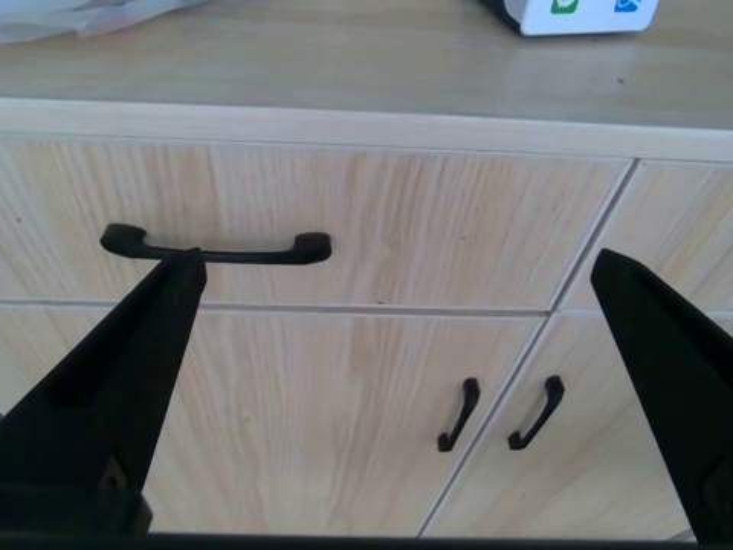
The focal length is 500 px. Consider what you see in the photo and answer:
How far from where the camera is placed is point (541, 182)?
288mm

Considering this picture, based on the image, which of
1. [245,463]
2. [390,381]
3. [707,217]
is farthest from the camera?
[245,463]

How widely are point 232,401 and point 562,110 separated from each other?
336 mm

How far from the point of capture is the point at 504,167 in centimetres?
27.9

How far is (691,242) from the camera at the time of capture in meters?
0.330

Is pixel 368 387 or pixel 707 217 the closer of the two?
pixel 707 217

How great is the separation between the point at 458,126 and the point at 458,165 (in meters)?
0.027

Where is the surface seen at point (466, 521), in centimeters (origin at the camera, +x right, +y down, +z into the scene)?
(13.2, 32.7, 65.9)

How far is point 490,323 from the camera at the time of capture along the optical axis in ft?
1.205

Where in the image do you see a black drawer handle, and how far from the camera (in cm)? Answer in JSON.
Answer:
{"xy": [245, 257], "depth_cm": 29.3}

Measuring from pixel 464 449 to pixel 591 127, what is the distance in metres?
0.353

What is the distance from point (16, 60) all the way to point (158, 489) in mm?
495

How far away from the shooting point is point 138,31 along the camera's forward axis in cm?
27.2

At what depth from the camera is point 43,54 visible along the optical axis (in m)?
0.254

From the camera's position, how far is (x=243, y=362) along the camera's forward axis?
38.8cm

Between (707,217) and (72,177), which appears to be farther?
(707,217)

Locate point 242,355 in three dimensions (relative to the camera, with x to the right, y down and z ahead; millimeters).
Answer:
(-95, 61, 381)

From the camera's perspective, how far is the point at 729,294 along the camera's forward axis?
364 mm
